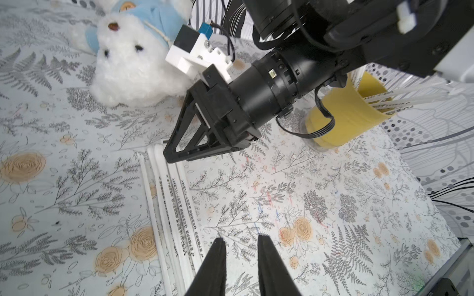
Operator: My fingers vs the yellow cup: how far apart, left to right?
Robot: 21.7 centimeters to the right
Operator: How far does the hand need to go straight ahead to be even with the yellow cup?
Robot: 24.1 centimeters
